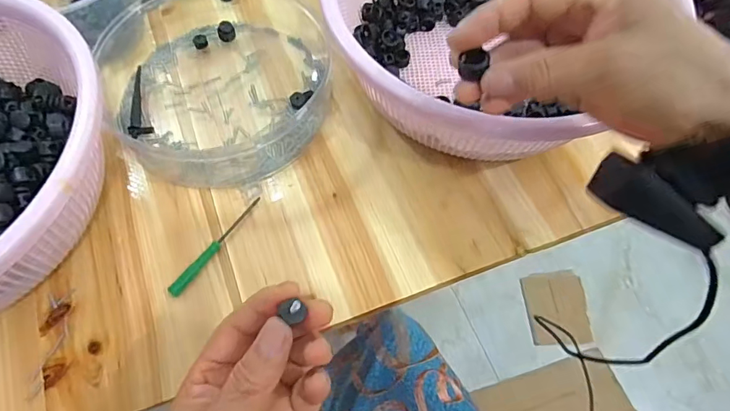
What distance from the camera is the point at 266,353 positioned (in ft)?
0.732

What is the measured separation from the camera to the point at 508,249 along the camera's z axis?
1.210ft

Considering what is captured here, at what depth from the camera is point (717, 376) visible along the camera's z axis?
3.632 feet

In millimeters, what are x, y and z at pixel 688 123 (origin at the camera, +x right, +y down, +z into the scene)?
(150, -38, 222)

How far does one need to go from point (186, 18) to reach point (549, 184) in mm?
400

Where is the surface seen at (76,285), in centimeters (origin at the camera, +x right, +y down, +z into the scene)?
(-21.9, 6.0, 34.7)

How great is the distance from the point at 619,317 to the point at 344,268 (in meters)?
1.108

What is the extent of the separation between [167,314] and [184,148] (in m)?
0.141

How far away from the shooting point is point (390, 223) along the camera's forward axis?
37.8 centimetres

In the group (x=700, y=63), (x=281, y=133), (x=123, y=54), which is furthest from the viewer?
(x=123, y=54)

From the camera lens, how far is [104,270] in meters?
0.352

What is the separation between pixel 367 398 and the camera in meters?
0.621

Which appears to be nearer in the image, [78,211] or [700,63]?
[700,63]

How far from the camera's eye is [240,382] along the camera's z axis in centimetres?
21.8

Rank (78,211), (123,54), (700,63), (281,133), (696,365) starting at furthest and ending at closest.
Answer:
(696,365), (123,54), (281,133), (78,211), (700,63)

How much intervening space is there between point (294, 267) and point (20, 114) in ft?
0.846

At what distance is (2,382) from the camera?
0.317 m

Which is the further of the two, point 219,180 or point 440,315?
point 440,315

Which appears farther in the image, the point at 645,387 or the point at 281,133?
the point at 645,387

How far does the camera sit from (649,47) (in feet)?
0.666

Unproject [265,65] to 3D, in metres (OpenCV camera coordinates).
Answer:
(-0.098, -0.137, 0.448)

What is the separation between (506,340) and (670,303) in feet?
1.358

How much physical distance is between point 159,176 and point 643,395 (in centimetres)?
120.8
